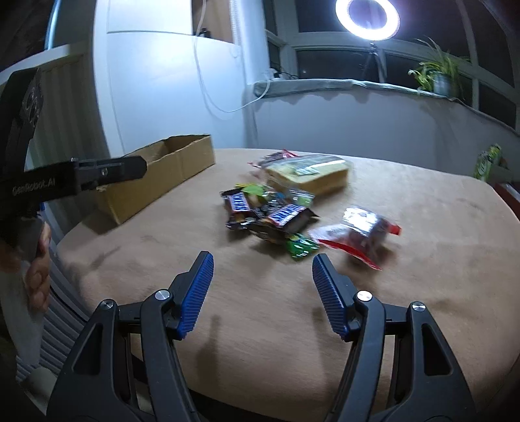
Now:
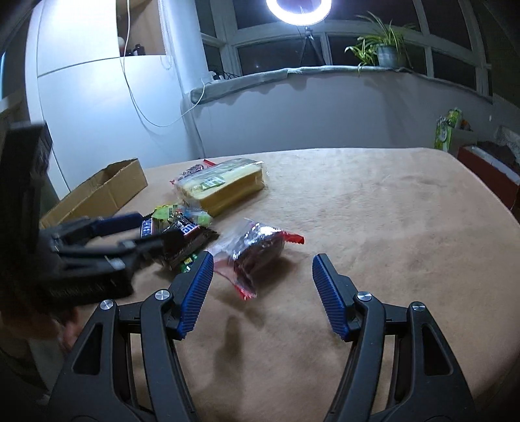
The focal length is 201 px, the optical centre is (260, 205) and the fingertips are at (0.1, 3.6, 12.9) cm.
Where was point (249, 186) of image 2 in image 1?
[336, 182]
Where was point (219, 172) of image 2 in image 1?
[311, 163]
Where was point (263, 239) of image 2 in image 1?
[377, 224]
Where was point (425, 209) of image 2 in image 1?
[476, 227]
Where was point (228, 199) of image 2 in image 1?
[320, 189]
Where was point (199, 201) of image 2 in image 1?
[298, 185]
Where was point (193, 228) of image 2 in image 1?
[299, 208]
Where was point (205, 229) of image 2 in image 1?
[309, 210]
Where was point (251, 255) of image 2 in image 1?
[370, 235]
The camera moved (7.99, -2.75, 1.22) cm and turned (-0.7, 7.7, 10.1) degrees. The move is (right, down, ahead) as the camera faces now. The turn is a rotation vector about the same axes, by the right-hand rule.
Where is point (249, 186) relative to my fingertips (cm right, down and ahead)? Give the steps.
In image 1: (336, 182)
Lens distortion: too large to triangulate
Estimated depth: about 26.6 cm
Right of the camera = (x - centre x) * depth / focal length = (249 - 260) * 26.6 / 201 = -1.5 cm
Down from the camera = (y - centre y) * depth / focal length = (186 - 205) * 26.6 / 201 = -2.5 cm
From the fingertips = (right, down, depth) - fingertips = (-1.5, -2.5, 26.6) - (0.1, 3.6, 12.9) = (-1.6, -6.1, 13.7) cm
Between the fingers? no
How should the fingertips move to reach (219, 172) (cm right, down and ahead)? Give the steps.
In image 1: (311, 163)
Lens distortion: small
Without the rotation = (311, 163) rotated by (0.7, -7.7, -10.1) degrees = (275, 156)
Shift in x = 275 - 219 = 56 px
Pixels from centre = 275 - 260 = 15 px
Depth = (focal length * move right - pixels from centre * move ahead) / shift = (201 * 7.99 - 15 * 1.22) / 56 = (1605.99 - 18.3) / 56 = 1587.69 / 56 = 28.4 cm
Right of the camera = (x - centre x) * depth / focal length = (219 - 260) * 28.4 / 201 = -5.8 cm
Down from the camera = (y - centre y) * depth / focal length = (172 - 205) * 28.4 / 201 = -4.7 cm
From the fingertips = (right, down, depth) - fingertips = (-5.8, -4.7, 28.4) - (0.1, 3.6, 12.9) = (-5.9, -8.3, 15.5) cm
Between the fingers? no
